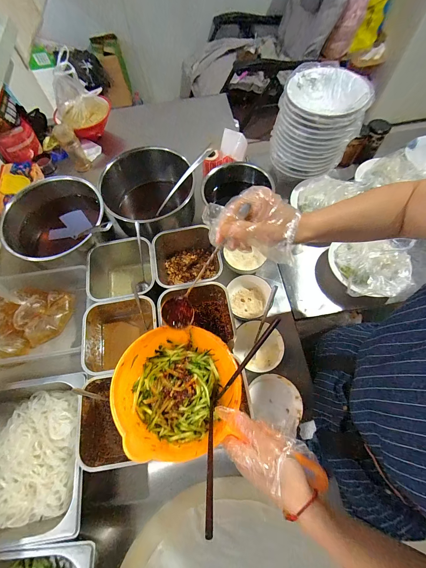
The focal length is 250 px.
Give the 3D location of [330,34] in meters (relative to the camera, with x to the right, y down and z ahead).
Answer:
(0.707, -1.500, 1.597)

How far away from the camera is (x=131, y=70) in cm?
193.9

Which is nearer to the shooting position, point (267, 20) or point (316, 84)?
point (316, 84)

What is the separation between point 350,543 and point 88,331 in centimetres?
53.0

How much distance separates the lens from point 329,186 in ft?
2.235

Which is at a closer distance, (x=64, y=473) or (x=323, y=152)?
(x=64, y=473)

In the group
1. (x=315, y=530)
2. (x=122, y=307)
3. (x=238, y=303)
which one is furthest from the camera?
(x=238, y=303)

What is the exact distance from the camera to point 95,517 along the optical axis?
494 mm

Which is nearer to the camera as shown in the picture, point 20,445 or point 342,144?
point 20,445

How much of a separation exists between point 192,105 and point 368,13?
1559mm

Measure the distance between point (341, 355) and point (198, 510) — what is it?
0.402 metres

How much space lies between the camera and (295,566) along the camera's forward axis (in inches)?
17.17

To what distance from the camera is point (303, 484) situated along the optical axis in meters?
0.285

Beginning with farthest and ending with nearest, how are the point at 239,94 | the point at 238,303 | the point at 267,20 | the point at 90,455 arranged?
the point at 267,20 → the point at 239,94 → the point at 238,303 → the point at 90,455

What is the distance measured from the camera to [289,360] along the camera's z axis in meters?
0.645

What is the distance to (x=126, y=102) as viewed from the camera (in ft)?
6.387

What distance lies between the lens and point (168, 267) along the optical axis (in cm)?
70.2

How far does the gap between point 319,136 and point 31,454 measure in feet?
3.163

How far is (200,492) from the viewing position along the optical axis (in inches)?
19.37

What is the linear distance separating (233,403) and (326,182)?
619mm

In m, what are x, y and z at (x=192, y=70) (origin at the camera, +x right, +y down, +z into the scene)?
(-0.161, -1.623, 1.975)

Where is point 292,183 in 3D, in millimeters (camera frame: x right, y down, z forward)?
(247, -311, 802)

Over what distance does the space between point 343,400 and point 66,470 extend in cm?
53.9
